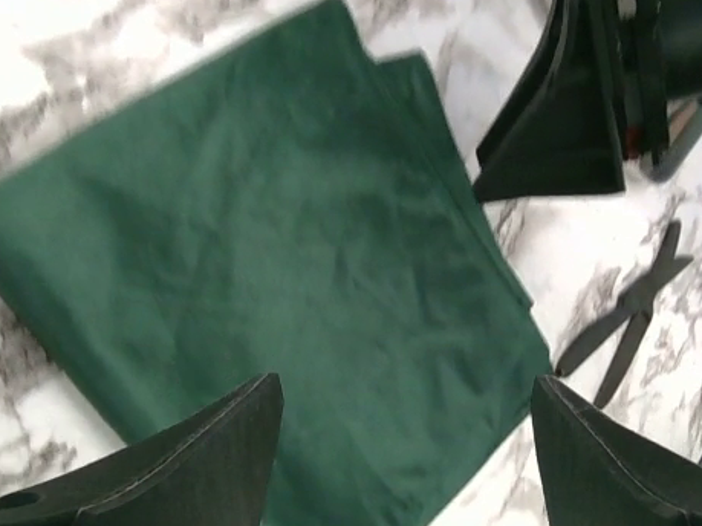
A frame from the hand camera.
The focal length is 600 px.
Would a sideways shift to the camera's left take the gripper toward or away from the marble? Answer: toward
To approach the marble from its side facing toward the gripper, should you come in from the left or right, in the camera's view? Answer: right
